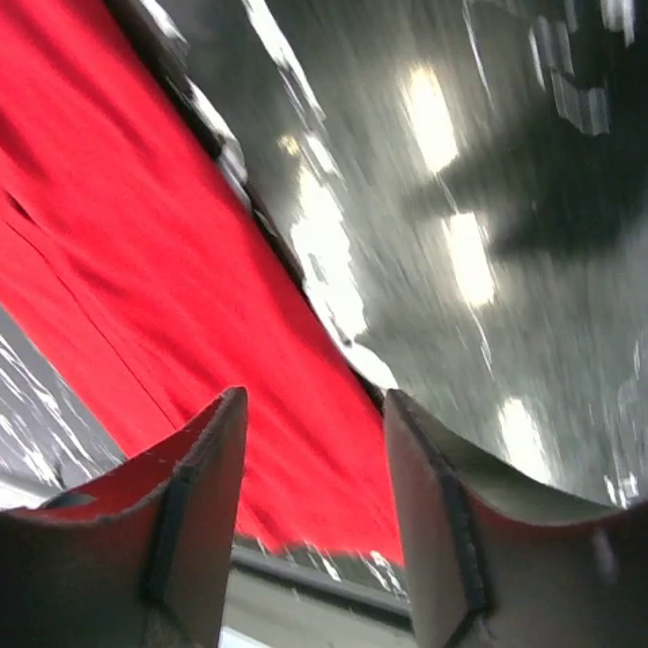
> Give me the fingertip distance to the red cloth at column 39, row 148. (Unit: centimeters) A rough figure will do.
18
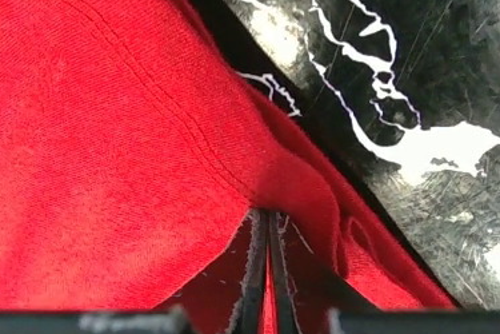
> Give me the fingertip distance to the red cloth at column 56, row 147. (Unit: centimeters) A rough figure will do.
6
